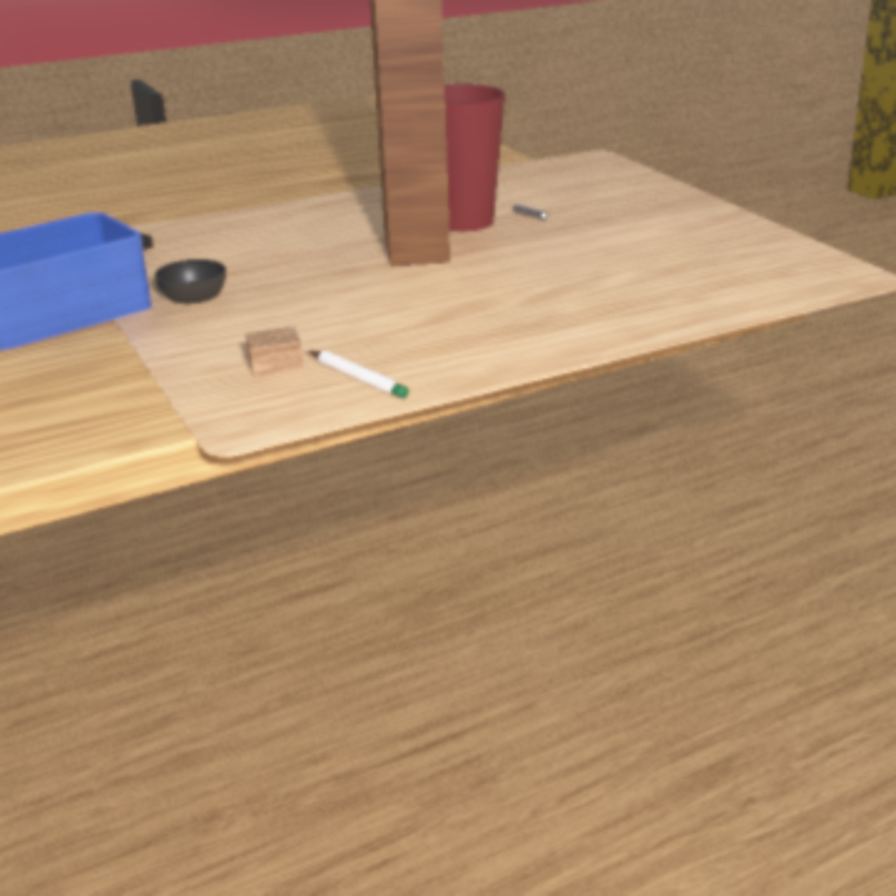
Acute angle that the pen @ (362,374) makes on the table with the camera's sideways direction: 46°
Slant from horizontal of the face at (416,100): 90°
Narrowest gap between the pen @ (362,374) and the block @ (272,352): 0.5 cm
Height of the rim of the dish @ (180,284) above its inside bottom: 1.6 cm
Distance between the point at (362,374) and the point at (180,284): 19.3 cm
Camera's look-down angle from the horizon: 29°
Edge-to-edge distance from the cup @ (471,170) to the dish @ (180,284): 19.9 cm
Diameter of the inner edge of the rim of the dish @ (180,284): 4.9 cm
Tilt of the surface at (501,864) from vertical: 90°
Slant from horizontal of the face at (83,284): 90°
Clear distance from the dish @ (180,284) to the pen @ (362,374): 12.3 cm
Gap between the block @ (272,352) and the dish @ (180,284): 11.0 cm
